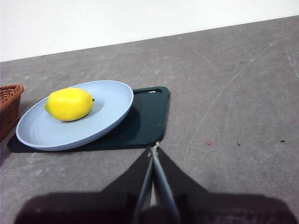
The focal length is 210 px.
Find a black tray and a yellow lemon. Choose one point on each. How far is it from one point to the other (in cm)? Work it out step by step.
Black tray: pixel (149, 116), depth ≈ 35.4 cm
Yellow lemon: pixel (68, 104), depth ≈ 34.4 cm
Offset across the image ≈ 13.3 cm
Depth offset = 35.4 - 34.4 = 1.0 cm
Distance = sqrt(offset across the image^2 + depth offset^2) = sqrt(13.3^2 + 1.0^2) = 13.3 cm
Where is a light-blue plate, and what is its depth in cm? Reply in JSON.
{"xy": [112, 103], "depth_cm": 39.4}
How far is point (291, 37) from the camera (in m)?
0.523
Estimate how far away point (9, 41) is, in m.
0.796
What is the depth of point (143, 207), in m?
0.090
